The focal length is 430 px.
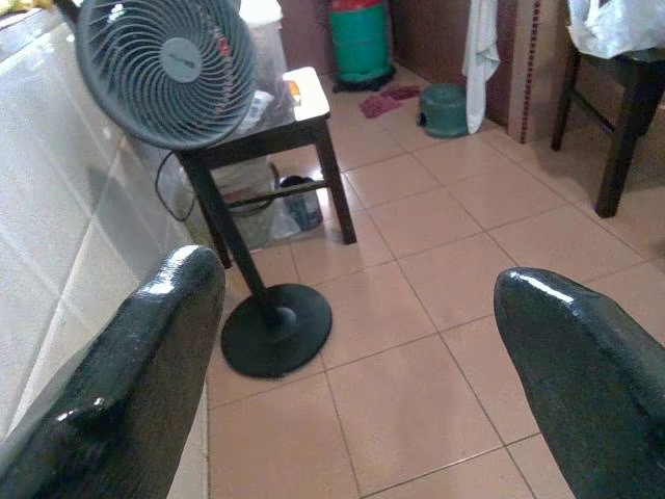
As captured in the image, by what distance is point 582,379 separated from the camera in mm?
72

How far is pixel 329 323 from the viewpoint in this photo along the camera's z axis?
101.9 cm

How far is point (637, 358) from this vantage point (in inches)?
2.45

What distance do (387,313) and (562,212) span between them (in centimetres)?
59.9

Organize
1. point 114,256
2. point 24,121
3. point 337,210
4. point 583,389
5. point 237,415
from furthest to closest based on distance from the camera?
point 337,210
point 237,415
point 114,256
point 24,121
point 583,389

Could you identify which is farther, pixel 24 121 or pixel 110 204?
pixel 110 204

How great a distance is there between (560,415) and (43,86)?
839mm

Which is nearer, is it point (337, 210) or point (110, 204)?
point (110, 204)

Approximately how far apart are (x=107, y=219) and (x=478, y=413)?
778mm

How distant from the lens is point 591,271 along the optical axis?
101.1cm

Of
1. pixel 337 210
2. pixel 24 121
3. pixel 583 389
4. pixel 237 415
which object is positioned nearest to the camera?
pixel 583 389

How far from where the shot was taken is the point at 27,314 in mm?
481

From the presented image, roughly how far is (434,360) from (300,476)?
356mm

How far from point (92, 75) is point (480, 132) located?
4.580ft

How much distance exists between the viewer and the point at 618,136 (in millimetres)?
1016

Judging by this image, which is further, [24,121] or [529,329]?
[24,121]

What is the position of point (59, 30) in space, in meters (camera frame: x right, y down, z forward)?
(-0.516, -0.408, 0.793)

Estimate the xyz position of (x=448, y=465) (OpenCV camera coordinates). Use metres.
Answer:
(0.204, 0.391, 0.766)

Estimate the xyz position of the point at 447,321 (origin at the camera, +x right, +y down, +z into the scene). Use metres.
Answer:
(0.257, 0.168, 0.980)

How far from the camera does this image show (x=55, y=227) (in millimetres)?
589

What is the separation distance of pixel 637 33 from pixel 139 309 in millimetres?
1197

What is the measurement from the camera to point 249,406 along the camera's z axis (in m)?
0.907

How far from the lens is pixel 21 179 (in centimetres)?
55.2
